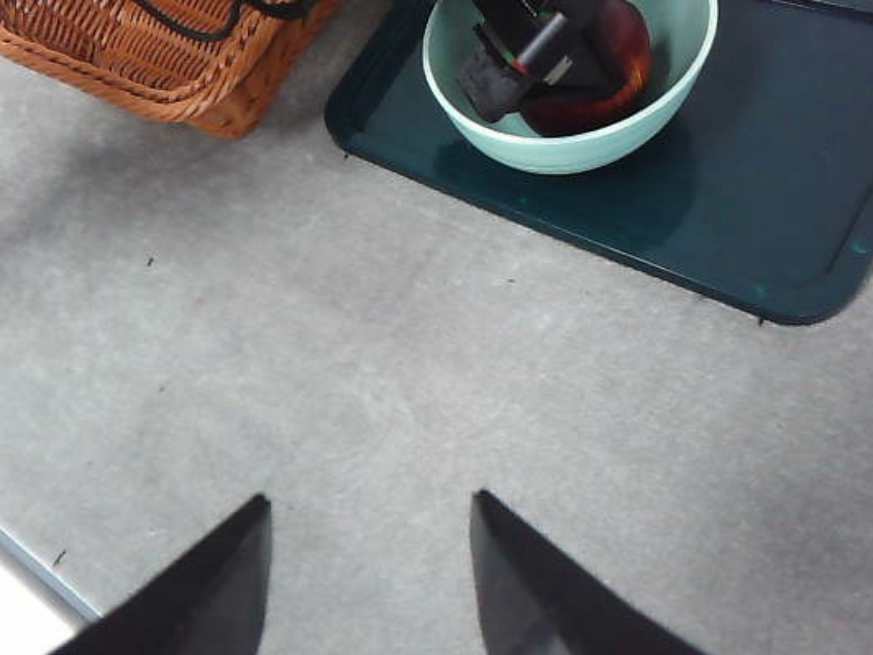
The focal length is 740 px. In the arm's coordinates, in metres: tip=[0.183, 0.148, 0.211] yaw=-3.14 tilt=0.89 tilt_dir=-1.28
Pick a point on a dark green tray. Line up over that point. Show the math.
Dark green tray: at (750, 206)
Spot straight below the gripper: (530, 631)
Error right in the image ≈ 0.109 m
Error up in the image ≈ 0.167 m
Image right, in the arm's axes = (cos(yaw), sin(yaw)) = (cos(-3.14), sin(-3.14)) = (-1.000, -0.002)
Image up, in the arm's axes = (-sin(yaw), cos(yaw)) = (0.002, -1.000)
Move = error right × image right + error up × image up = 0.109 × (-1.000, -0.002) + 0.167 × (0.002, -1.000) = (-0.109, -0.167) m
Target = tip + move = (0.183, 0.148) + (-0.109, -0.167) = (0.074, -0.019) m
Distance to move = √((-0.109)² + (-0.167)²) = 0.199 m
Lined up before moving (within 0.02 m)? 0.199 ≥ 0.02, so no
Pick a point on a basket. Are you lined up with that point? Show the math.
Basket: at (56, 20)
Spot straight below the gripper: (530, 631)
Error right in the image ≈ -0.246 m
Error up in the image ≈ 0.348 m
Image right, in the arm's axes = (cos(yaw), sin(yaw)) = (cos(-3.14), sin(-3.14)) = (-1.000, -0.002)
Image up, in the arm's axes = (-sin(yaw), cos(yaw)) = (0.002, -1.000)
Move = error right × image right + error up × image up = -0.246 × (-1.000, -0.002) + 0.348 × (0.002, -1.000) = (0.247, -0.348) m
Target = tip + move = (0.183, 0.148) + (0.247, -0.348) = (0.430, -0.200) m
Distance to move = √(0.247² + (-0.348)²) = 0.427 m
Lined up (within 0.02 m)? 0.427 ≥ 0.02, so no
